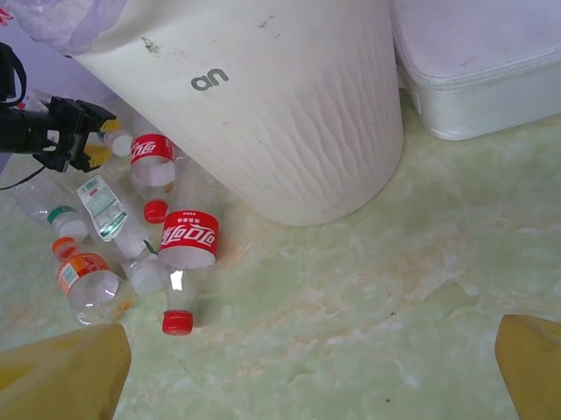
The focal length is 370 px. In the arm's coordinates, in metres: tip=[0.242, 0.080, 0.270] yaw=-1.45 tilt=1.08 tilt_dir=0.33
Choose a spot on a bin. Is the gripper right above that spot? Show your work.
Bin: at (283, 89)
Going straight down, the gripper lands at: (427, 410)
Offset right in the picture ≈ -0.035 m
Offset up in the picture ≈ 0.167 m
Picture right, in the arm's axes = (cos(yaw), sin(yaw)) = (cos(-1.45), sin(-1.45)) = (0.121, -0.993)
Picture up, in the arm's axes = (-sin(yaw), cos(yaw)) = (0.993, 0.121)
Move = offset right × picture right + offset up × picture up = -0.035 × (0.121, -0.993) + 0.167 × (0.993, 0.121) = (0.162, 0.055) m
Target = tip + move = (0.242, 0.080) + (0.162, 0.055) = (0.404, 0.135) m
Length of the move = √(0.162² + 0.055²) = 0.171 m
Lined up (within 0.02 m)? 0.171 ≥ 0.02, so no
